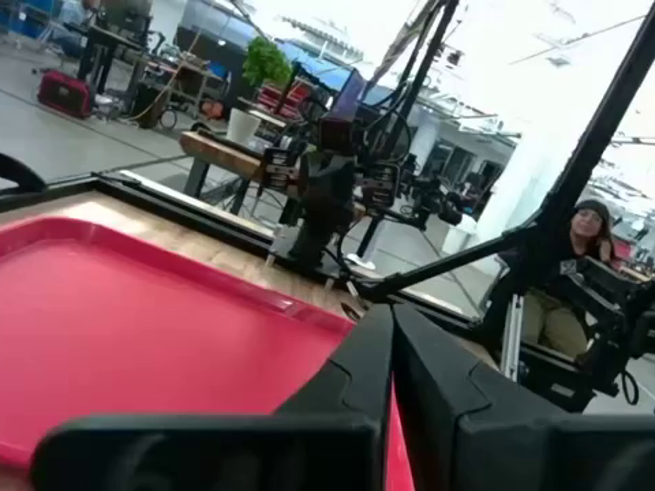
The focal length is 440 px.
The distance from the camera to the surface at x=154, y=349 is 426 millimeters.
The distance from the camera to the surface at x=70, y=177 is 715 millimeters.
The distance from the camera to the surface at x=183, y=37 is 4954 millimeters.
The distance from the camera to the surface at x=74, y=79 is 4633 millimeters.
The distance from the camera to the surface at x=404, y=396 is 87 millimeters.
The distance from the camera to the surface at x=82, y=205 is 669 millimeters.
